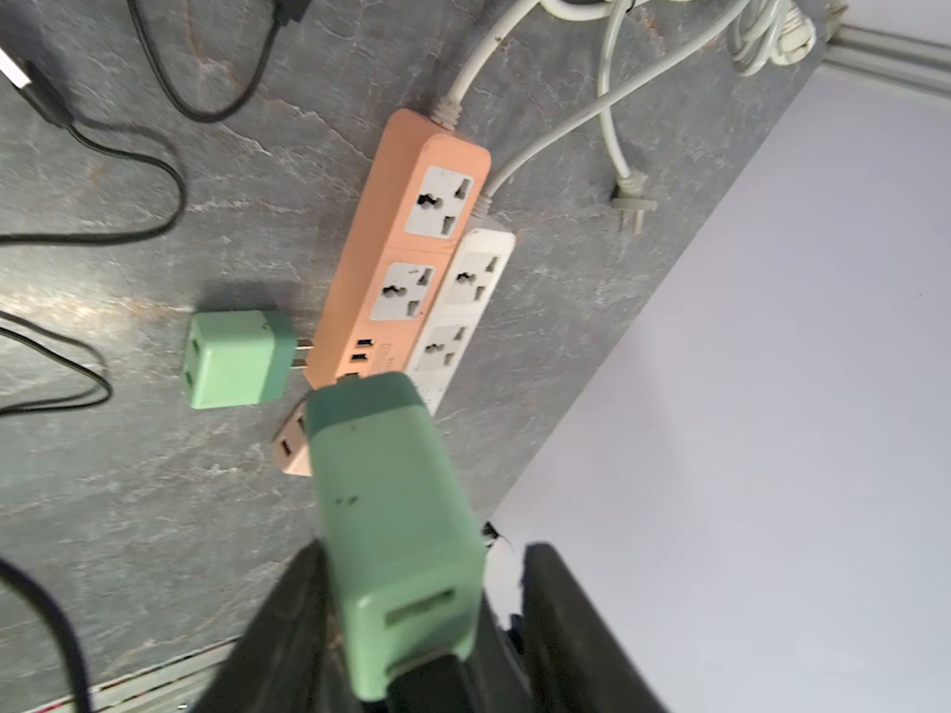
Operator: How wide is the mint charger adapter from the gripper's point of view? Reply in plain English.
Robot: I'd say 25mm.
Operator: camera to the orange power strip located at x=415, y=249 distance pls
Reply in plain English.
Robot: 248mm, roughly.
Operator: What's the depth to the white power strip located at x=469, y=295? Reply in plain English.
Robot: That's 299mm.
